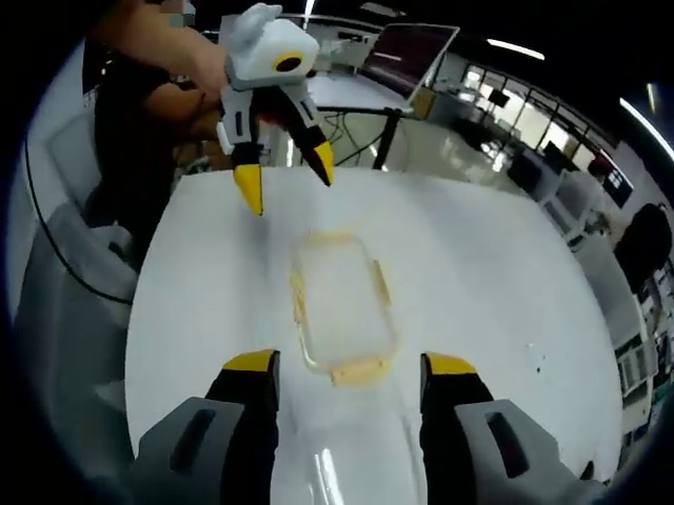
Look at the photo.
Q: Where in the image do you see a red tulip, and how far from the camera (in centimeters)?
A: not found
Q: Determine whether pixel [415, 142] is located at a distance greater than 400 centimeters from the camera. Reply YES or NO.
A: NO
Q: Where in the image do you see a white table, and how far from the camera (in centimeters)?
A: [484, 274], 33.7 centimeters
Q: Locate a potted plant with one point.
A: not in the image
